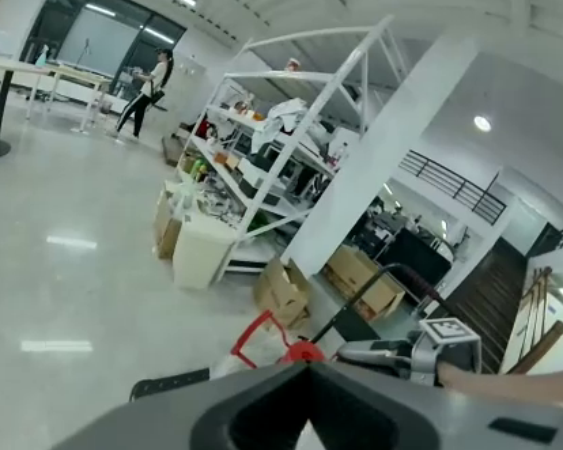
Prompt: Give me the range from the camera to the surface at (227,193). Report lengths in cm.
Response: 248.2

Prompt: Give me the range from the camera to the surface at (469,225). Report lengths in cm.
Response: 484.6

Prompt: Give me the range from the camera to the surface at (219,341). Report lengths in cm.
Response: 97.3

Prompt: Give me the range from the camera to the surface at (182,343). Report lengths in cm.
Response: 86.2

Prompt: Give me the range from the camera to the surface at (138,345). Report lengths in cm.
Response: 73.0

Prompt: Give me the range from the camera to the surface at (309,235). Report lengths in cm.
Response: 147.4

